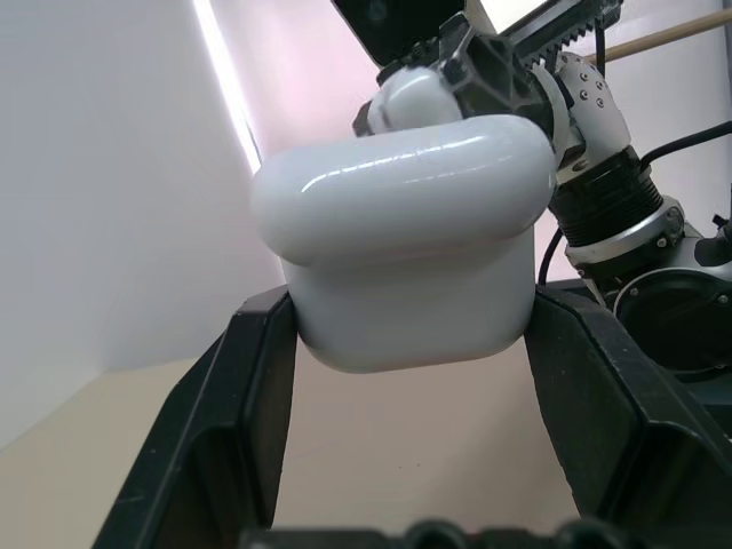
Input: I want to know how far the glossy white rounded case at pixel (x=399, y=233) is from the camera. No need to be exact.
Output: 7 cm.
Input: For this image, determine the depth of point (x=666, y=389). No need to be exact.
Output: 6 cm from the camera.
Input: Point (x=655, y=196): how much farther than point (x=406, y=249)? No need to be exact.
Output: Point (x=655, y=196) is farther by 18 cm.
Input: Find the difference in distance from the camera, point (x=697, y=334) versus point (x=596, y=317). No need to be exact.
Output: Roughly 16 cm farther from the camera.
Input: Point (x=675, y=270) vs point (x=204, y=364), which is nearer the lens?
Output: Going with point (x=204, y=364).
